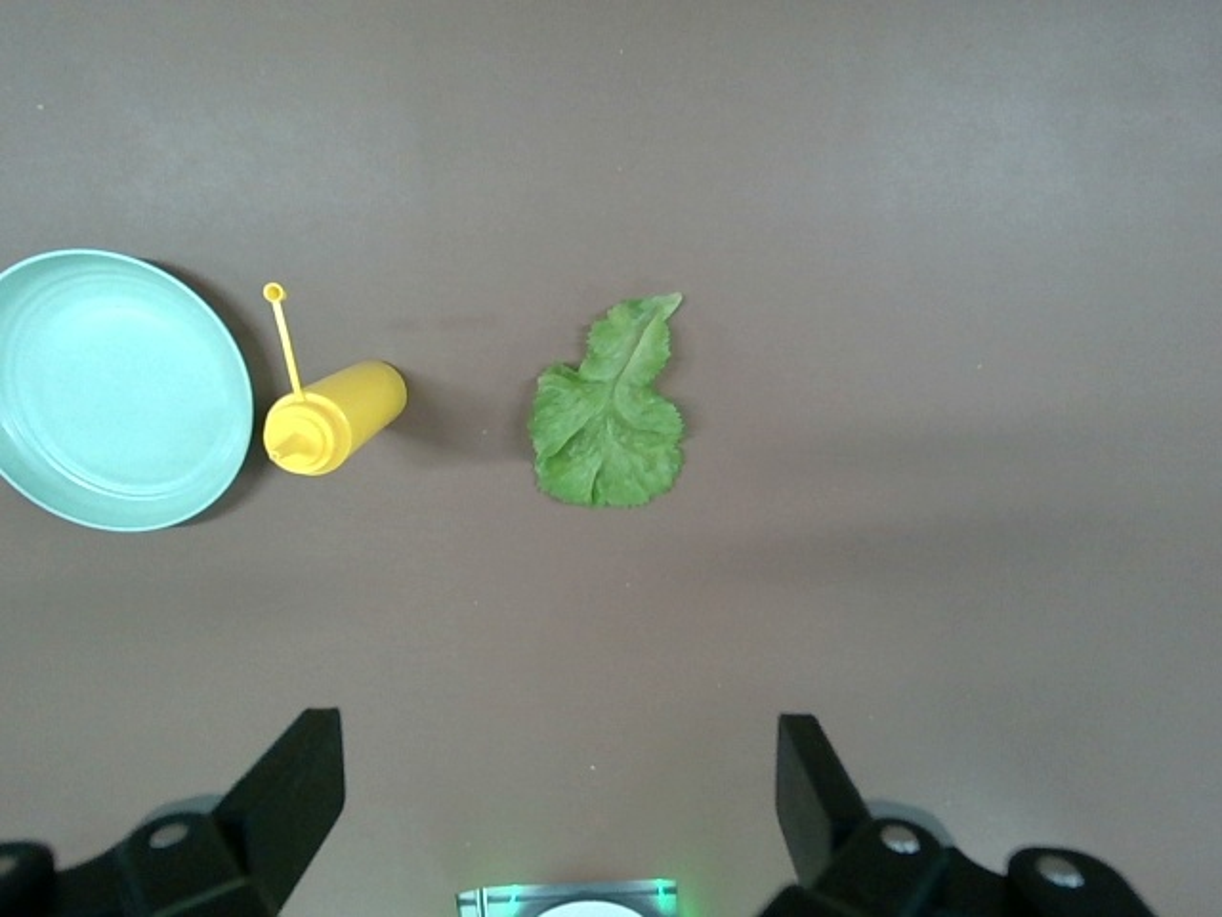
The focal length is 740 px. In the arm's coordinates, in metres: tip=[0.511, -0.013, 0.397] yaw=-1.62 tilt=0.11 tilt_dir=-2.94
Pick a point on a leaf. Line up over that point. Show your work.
Leaf: pixel (604, 430)
Spot straight below the gripper: (580, 427)
Offset right in the picture ~ 0.017 m
Offset up in the picture ~ -0.003 m
Picture right, in the arm's axes = (cos(yaw), sin(yaw)) = (cos(-1.62), sin(-1.62)) = (-0.049, -0.999)
Picture up, in the arm's axes = (-sin(yaw), cos(yaw)) = (0.999, -0.049)
Move = offset right * picture right + offset up * picture up = 0.017 * (-0.049, -0.999) + (-0.003) * (0.999, -0.049) = (-0.004, -0.017) m
Goal = tip + move = (0.511, -0.013) + (-0.004, -0.017) = (0.507, -0.030) m
Distance to move = sqrt((-0.004)**2 + (-0.017)**2) = 0.017 m
Lined up already (within 0.02 m)? 0.017 < 0.02, so yes
